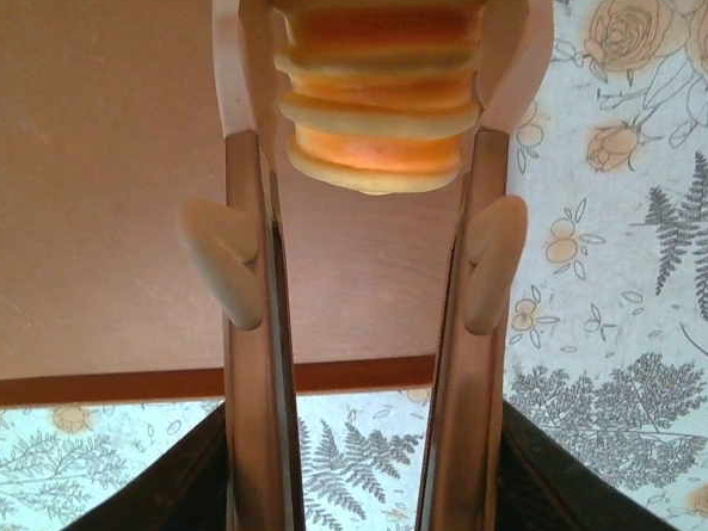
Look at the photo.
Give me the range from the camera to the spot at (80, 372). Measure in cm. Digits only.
22.4
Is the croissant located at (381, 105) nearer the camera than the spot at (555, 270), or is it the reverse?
croissant located at (381, 105)
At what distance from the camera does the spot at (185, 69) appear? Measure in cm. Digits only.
16.4
